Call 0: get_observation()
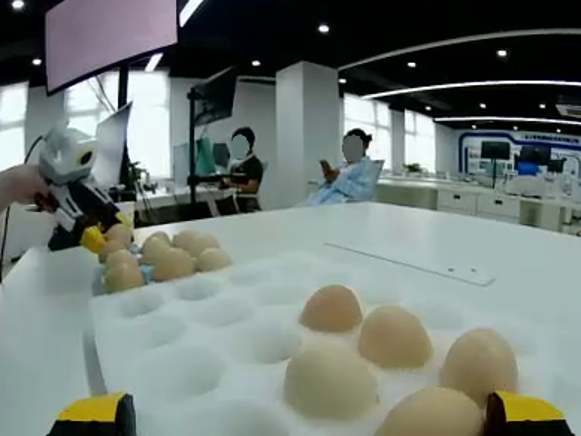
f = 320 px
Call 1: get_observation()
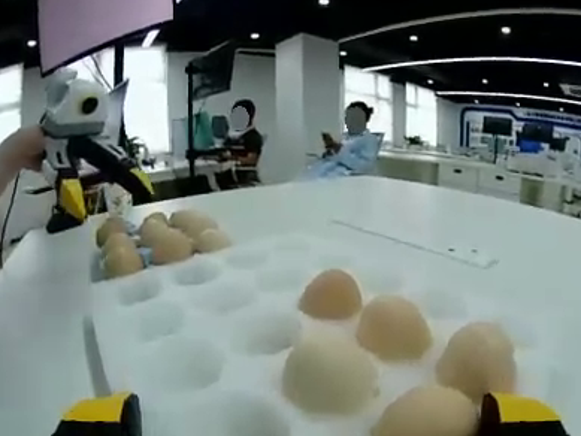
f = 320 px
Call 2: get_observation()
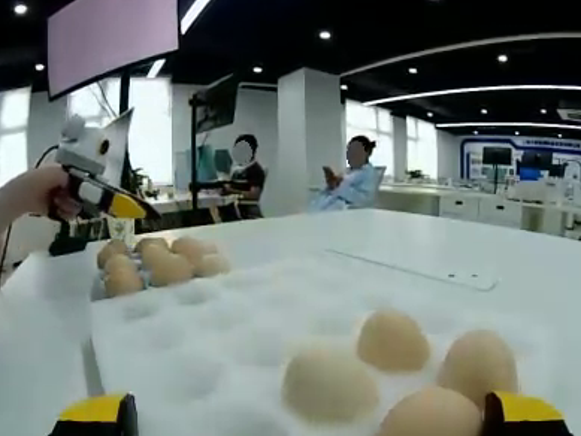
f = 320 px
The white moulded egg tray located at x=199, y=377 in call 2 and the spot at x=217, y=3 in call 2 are 376 cm apart.
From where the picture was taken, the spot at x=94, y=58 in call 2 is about 80 cm away.
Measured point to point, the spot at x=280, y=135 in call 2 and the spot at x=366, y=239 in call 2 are 431 cm apart.
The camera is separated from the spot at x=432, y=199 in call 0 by 279 cm.
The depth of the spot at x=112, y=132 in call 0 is 86 cm.
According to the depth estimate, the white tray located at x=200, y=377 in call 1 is 14 cm from the camera.
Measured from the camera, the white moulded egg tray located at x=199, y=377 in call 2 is 14 cm away.
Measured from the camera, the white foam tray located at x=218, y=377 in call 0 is 14 cm away.
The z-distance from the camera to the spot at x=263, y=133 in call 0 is 536 cm.
